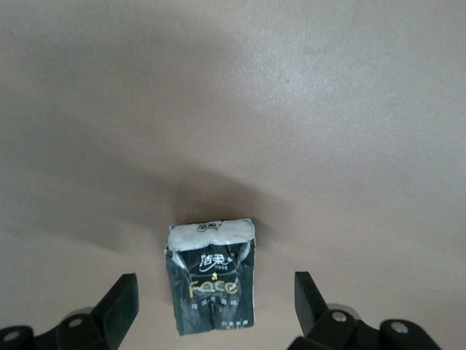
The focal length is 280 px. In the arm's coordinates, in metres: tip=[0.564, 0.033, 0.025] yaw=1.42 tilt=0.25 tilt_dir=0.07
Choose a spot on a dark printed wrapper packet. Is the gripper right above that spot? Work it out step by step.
Dark printed wrapper packet: pixel (209, 255)
Where the gripper would land: (216, 277)
Error right in the image ≈ -0.003 m
Error up in the image ≈ 0.015 m
Image right, in the arm's axes = (cos(yaw), sin(yaw)) = (cos(1.42), sin(1.42)) = (0.150, 0.989)
Image up, in the arm's axes = (-sin(yaw), cos(yaw)) = (-0.989, 0.150)
Move = error right * image right + error up * image up = -0.003 * (0.150, 0.989) + 0.015 * (-0.989, 0.150) = (-0.015, -0.001) m
New position = tip + move = (0.564, 0.033) + (-0.015, -0.001) = (0.549, 0.032) m
Distance to move = sqrt((-0.015)^2 + (-0.001)^2) = 0.015 m
Lined up (within 0.02 m)? 0.015 < 0.02, so yes
